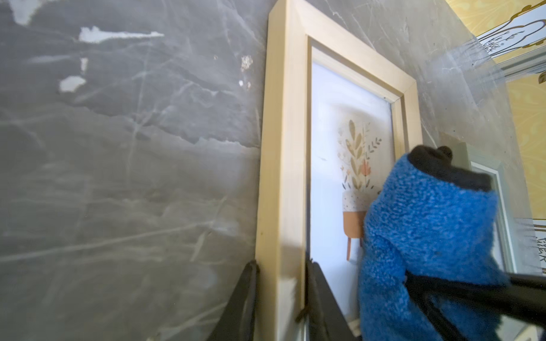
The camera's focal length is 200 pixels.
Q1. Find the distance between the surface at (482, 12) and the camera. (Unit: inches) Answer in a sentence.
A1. From the lens, the surface at (482, 12) is about 15.0 in away.

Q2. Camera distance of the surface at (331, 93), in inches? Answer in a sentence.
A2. The surface at (331, 93) appears at a camera distance of 5.2 in.

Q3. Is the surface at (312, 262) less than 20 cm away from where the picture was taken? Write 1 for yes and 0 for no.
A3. 1

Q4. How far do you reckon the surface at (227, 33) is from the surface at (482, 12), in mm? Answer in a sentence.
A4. The 3D distance between the surface at (227, 33) and the surface at (482, 12) comes to 568 mm.

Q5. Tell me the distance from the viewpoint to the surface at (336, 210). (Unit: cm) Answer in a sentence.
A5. The camera sees the surface at (336, 210) at a depth of 12.0 cm.

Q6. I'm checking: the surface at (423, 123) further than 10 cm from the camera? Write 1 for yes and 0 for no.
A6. 1

